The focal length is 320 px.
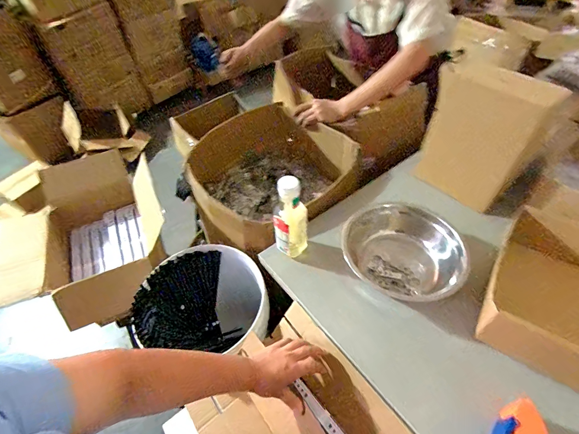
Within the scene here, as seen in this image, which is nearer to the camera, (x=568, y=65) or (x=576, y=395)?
(x=576, y=395)

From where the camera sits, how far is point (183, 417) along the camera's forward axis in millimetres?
622

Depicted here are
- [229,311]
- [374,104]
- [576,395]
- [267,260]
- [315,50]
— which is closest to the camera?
[576,395]

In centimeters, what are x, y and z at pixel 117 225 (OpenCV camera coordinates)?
(-55.6, 2.9, 103.1)

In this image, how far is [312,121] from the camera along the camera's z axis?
3.355 ft

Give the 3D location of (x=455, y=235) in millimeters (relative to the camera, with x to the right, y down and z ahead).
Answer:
(336, 38, 644)

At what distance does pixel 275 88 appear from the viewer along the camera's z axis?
1286mm

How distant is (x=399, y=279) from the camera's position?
683 mm

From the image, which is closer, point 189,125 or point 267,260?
point 267,260

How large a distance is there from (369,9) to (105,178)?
38.76 inches

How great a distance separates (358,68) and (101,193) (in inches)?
40.22

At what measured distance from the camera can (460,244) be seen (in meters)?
0.637

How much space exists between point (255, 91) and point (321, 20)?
0.423 m

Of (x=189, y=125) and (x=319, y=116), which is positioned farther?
(x=189, y=125)

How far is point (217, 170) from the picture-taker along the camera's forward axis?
3.292 ft

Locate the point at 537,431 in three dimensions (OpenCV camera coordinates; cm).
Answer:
(35.9, 31.0, 46.0)

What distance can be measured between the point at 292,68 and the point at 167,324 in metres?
1.013

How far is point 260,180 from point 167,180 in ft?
1.520

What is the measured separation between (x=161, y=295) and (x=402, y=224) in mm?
623

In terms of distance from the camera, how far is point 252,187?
1064mm

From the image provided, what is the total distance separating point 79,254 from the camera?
98.5 cm

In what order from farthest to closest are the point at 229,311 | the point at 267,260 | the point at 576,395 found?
the point at 229,311 → the point at 267,260 → the point at 576,395

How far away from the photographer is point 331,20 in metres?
1.086
